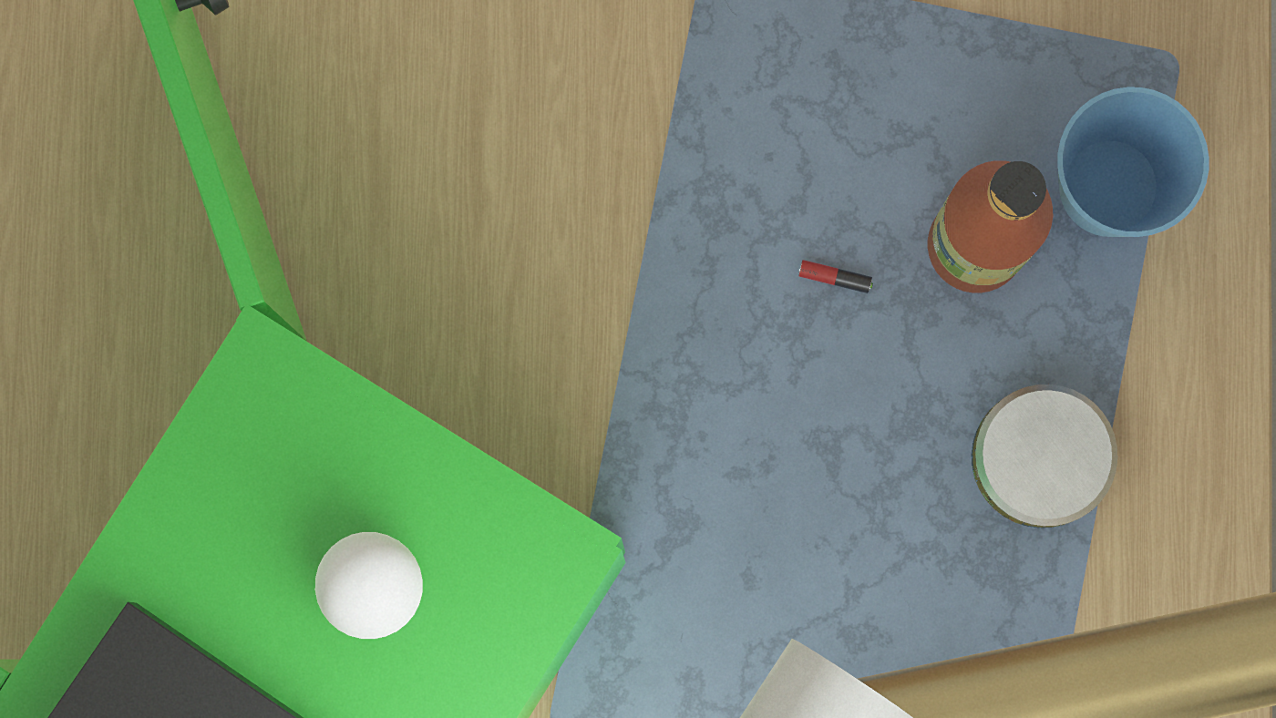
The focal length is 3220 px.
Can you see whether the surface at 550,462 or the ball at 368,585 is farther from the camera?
surface at 550,462

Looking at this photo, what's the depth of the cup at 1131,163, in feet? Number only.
6.4

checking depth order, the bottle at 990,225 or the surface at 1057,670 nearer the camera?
surface at 1057,670

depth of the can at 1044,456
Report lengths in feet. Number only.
6.3

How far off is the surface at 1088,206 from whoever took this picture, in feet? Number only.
6.4

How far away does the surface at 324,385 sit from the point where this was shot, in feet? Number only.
5.7

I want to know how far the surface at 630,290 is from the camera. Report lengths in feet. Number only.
6.5

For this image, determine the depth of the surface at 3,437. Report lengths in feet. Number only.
6.4

